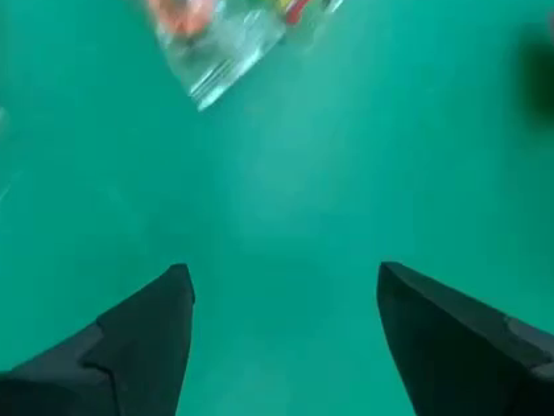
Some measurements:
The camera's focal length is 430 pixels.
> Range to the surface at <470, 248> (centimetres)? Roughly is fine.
Approximately 18 centimetres.
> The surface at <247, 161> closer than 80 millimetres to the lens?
nope
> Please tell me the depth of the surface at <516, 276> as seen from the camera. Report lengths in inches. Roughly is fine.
Looks like 7 inches.
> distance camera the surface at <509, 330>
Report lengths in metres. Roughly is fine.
That's 0.07 metres.
